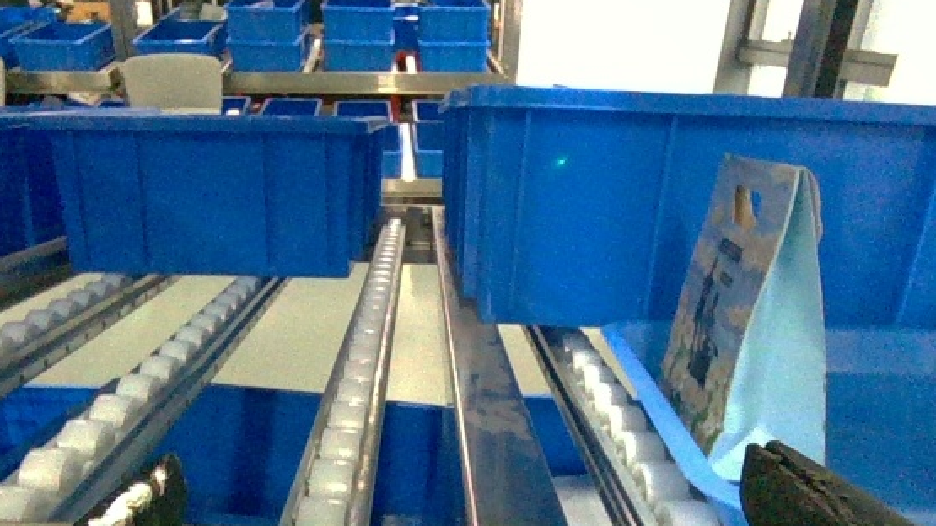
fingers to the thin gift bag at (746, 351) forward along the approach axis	0.192 meters.
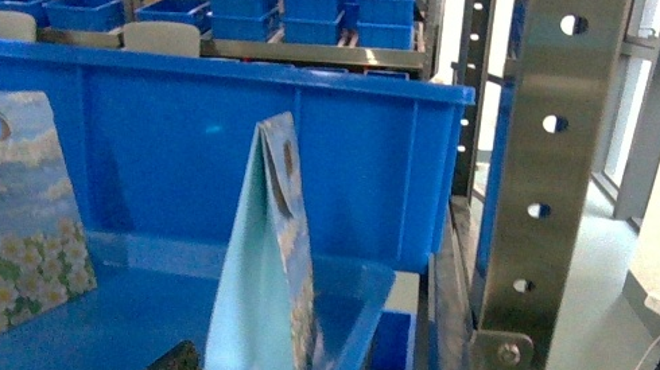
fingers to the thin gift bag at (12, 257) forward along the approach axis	0.226 meters.
